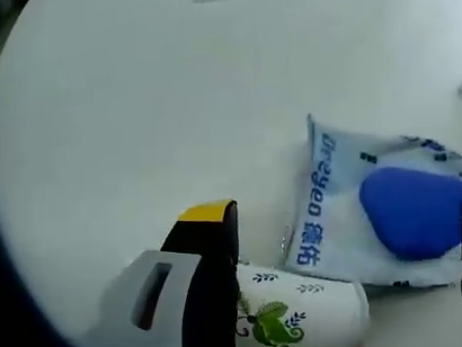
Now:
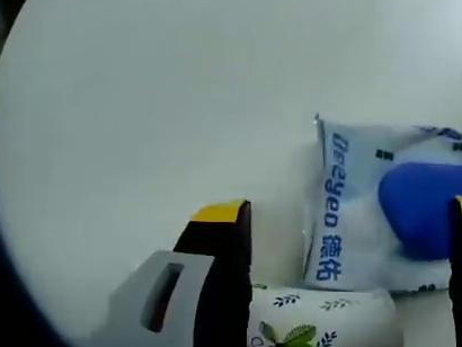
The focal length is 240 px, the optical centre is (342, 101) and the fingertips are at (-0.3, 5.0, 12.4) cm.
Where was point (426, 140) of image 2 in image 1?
[409, 148]
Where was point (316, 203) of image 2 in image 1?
[302, 193]
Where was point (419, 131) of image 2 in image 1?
[403, 140]
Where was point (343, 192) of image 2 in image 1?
[327, 186]
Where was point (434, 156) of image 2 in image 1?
[415, 163]
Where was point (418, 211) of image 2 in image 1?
[398, 212]
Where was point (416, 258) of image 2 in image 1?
[392, 255]
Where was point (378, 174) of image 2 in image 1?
[360, 174]
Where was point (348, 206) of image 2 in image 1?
[331, 200]
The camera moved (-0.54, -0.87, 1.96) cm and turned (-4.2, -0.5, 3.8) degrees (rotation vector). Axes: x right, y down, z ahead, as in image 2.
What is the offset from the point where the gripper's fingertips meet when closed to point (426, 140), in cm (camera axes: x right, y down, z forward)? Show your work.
Match in image 1: (409, 148)
Lens distortion: small
Corrected for the turn = (409, 148) rotated by (4.2, 0.5, -3.8) degrees = (413, 126)
Disparity in y = 126 − 140 = -14 px
Pixels from centre = 126 − 101 = 25 px
Depth = (focal length × move down − pixels from centre × move ahead) ÷ disparity = (240 × (-0.87) − 25 × 1.96) ÷ (-14) = (-208.8 − 49) ÷ (-14) = -257.8 ÷ (-14) = 18.4 cm
Right of the camera ≈ 6.8 cm
Down from the camera ≈ 3.1 cm
Offset = (right, down, depth) − fingertips = (6.8, 3.1, 18.4) − (-0.3, 5.0, 12.4) = (7.1, -1.9, 6.0) cm
Between the fingers? no
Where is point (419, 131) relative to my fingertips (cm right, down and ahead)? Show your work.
Match in image 1: (403, 140)
Lens distortion: small
Corrected for the turn = (403, 140) rotated by (4.2, 0.5, -3.8) degrees = (407, 118)
Disparity in y = 118 − 131 = -13 px
Pixels from centre = 118 − 101 = 17 px
Depth = (focal length × move down − pixels from centre × move ahead) ÷ disparity = (240 × (-0.87) − 17 × 1.96) ÷ (-13) = (-208.8 − 33.32) ÷ (-13) = -242.12 ÷ (-13) = 18.6 cm
Right of the camera ≈ 6.2 cm
Down from the camera ≈ 2.4 cm
Offset = (right, down, depth) − fingertips = (6.2, 2.4, 18.6) − (-0.3, 5.0, 12.4) = (6.5, -2.6, 6.2) cm
Between the fingers? no
